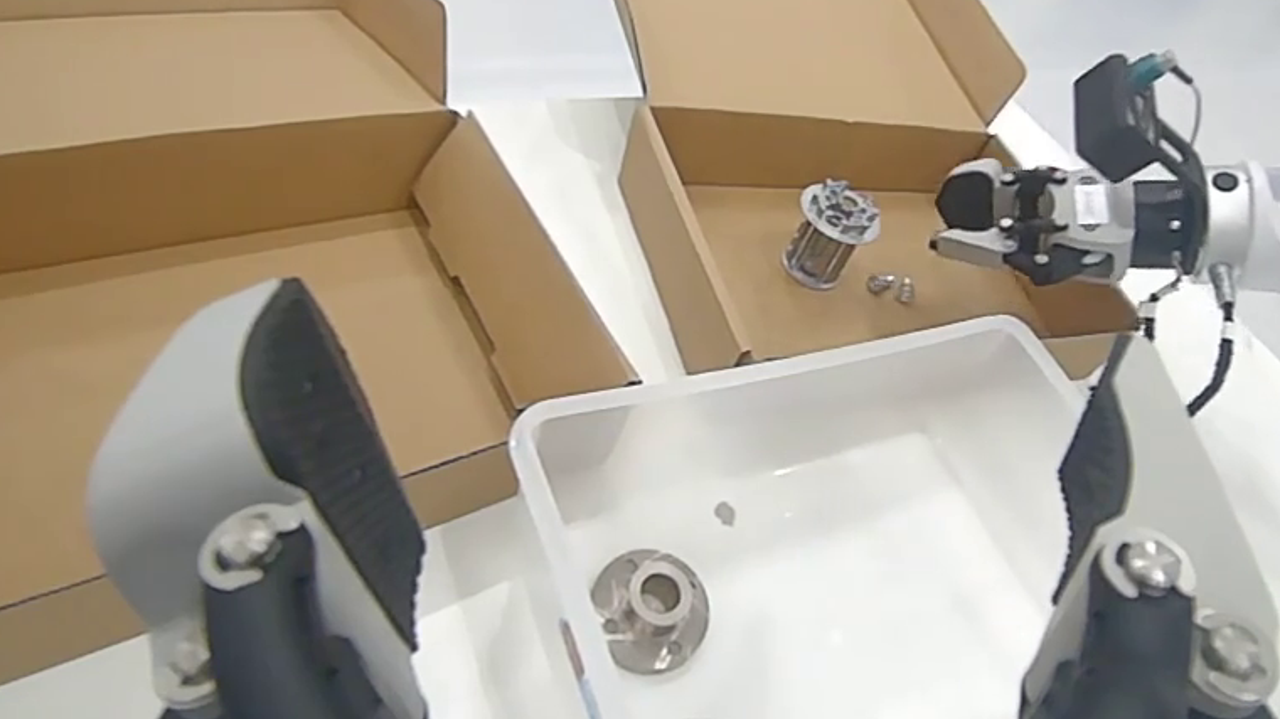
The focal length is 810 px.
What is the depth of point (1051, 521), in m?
0.454
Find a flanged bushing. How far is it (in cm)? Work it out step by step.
Location: (654, 603)
Edges: (633, 551), (674, 673)
Span in the image = √((674 - 633)² + (673 - 551)²) = 129 px
Actual span ≈ 5.8 cm
Depth = focal length × actual span / span in the image = 810 × 5.8 / 129 = 36.4 cm
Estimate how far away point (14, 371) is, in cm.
36.3
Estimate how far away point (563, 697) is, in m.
0.347
